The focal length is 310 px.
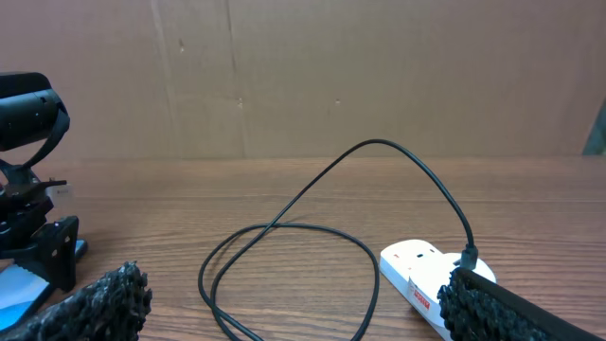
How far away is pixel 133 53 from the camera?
58.1cm

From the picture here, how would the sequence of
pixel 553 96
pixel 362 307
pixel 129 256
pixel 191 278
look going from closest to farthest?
pixel 362 307 → pixel 191 278 → pixel 129 256 → pixel 553 96

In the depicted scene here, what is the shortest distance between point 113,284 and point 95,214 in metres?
0.487

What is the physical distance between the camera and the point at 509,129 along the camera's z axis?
0.581 m

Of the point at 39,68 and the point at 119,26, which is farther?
the point at 39,68

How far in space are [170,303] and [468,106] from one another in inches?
22.63

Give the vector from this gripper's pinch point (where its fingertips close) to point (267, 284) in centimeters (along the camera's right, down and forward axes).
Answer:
(-3.5, 9.1, 24.0)

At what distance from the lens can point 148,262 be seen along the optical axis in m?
0.373

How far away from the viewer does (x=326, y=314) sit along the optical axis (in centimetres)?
29.7

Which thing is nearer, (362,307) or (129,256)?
(362,307)

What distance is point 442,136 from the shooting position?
59.9 centimetres

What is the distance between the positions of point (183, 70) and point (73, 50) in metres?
0.218

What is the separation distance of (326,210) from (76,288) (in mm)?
320

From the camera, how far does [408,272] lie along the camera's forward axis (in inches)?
12.05

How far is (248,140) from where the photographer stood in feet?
2.091

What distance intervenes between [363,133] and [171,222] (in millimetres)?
382

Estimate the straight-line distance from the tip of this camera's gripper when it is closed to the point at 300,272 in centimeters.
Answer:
26.6

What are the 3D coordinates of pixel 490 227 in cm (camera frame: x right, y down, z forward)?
(24.9, 7.7, 40.1)

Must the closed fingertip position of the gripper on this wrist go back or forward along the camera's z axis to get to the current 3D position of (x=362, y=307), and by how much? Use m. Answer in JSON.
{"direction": "forward", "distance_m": 0.207}

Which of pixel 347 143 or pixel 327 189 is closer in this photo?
pixel 327 189

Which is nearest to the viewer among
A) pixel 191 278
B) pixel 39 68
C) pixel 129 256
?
pixel 191 278

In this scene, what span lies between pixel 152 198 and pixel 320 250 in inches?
12.18

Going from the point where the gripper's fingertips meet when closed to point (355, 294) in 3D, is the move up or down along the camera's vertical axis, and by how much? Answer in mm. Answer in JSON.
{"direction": "down", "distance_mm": 94}

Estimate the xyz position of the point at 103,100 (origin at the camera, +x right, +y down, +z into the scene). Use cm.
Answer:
(-40.4, -14.1, 62.7)

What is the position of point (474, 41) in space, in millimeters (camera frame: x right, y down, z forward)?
(299, -220, 522)

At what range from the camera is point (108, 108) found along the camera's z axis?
2.077 ft

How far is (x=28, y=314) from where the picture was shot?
1.013ft
